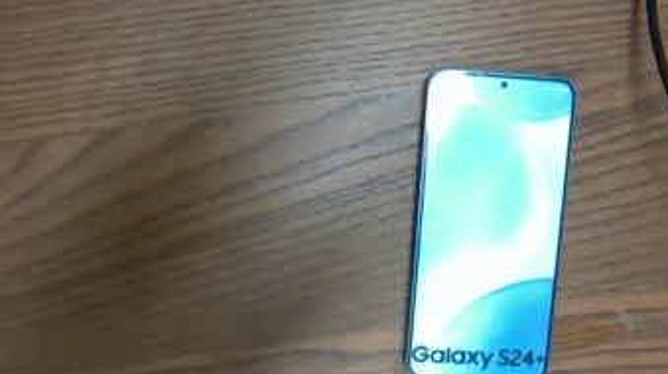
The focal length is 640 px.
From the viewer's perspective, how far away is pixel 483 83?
32.5 cm

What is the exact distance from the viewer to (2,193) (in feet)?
1.02

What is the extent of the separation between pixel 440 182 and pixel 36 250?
205 millimetres

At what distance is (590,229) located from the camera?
1.119 ft

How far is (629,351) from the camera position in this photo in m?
0.35

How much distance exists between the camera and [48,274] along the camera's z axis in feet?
1.03

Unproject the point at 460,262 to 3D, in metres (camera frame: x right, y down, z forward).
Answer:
(0.064, 0.039, 0.327)

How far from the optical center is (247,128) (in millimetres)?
323

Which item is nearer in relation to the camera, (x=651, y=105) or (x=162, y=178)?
(x=162, y=178)

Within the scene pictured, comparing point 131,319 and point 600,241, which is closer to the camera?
point 131,319

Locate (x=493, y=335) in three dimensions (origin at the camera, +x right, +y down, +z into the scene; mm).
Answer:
(83, 78, 330)

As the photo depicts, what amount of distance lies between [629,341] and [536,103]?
0.14 m

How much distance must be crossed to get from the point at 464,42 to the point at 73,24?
0.19m

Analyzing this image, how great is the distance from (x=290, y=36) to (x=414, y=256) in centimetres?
12.7

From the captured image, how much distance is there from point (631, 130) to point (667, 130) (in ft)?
0.06

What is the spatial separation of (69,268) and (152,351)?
2.32 inches

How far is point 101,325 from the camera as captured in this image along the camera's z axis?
31.8 centimetres

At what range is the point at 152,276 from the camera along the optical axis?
12.59 inches

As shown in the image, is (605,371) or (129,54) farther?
(605,371)

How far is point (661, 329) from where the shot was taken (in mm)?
347

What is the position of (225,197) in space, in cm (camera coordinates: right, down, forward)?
(-5.5, 0.6, 32.3)
